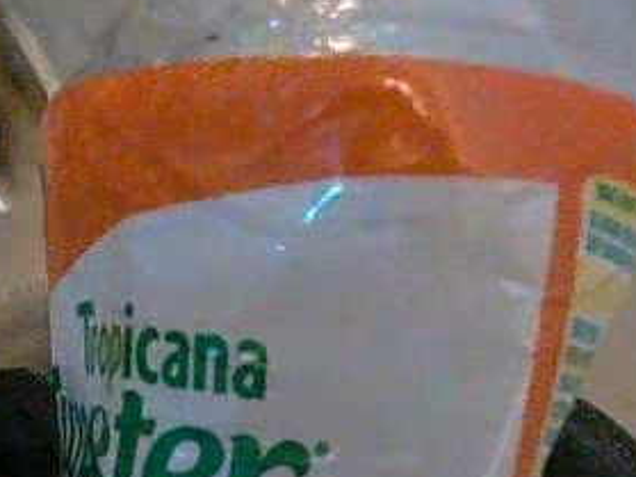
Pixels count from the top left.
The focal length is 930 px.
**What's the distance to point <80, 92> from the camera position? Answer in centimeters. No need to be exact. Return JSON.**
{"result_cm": 7}

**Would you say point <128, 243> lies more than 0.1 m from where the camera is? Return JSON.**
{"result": false}

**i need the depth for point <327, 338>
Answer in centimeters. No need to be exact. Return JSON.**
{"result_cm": 6}

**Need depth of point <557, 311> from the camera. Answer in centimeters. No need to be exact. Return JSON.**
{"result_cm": 7}

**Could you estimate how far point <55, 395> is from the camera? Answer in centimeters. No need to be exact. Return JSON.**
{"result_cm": 8}

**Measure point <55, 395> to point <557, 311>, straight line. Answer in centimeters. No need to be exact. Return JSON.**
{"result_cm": 4}

